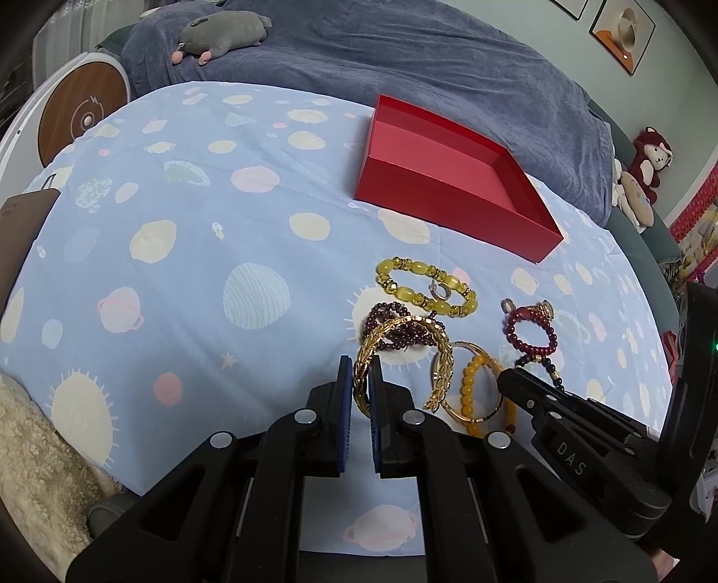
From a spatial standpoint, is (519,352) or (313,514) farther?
(519,352)

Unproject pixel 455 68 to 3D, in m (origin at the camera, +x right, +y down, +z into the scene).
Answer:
(0.423, -0.989, 0.871)

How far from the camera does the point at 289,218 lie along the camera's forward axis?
0.22 m

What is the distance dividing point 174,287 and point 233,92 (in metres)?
0.42

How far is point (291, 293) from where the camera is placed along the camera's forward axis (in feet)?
0.59

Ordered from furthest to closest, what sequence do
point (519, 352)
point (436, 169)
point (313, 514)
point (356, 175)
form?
point (436, 169)
point (356, 175)
point (519, 352)
point (313, 514)

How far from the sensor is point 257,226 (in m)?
0.20

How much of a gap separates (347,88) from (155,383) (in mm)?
918

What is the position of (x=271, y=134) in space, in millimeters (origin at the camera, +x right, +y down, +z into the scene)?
(-110, -194, 291)

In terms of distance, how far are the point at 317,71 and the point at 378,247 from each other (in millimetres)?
853

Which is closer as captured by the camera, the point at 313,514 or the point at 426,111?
the point at 313,514

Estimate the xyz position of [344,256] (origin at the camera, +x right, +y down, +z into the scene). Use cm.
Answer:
(-1.1, -2.7, 21.0)

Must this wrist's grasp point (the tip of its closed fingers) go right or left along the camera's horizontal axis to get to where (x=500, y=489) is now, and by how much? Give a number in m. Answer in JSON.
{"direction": "right", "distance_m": 0.031}

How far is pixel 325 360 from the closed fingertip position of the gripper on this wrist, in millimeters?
37

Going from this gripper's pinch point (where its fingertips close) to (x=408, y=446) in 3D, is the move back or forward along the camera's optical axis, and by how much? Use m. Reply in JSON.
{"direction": "back", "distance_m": 0.064}

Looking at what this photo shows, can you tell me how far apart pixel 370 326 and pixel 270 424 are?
0.09 meters

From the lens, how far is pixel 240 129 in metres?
0.28

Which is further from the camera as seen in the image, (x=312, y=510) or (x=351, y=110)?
(x=351, y=110)

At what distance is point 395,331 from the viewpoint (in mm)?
179

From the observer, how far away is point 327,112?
1.211 ft

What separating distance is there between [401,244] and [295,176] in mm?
124

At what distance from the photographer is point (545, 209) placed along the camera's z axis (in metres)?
0.29

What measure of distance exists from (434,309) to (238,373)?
0.476 ft

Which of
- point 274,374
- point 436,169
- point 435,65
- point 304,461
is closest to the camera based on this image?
point 304,461

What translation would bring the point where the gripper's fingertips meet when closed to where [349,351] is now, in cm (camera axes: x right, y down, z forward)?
(-0.6, 0.3, 3.8)

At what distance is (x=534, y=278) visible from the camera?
0.27 metres

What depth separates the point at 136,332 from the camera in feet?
0.43
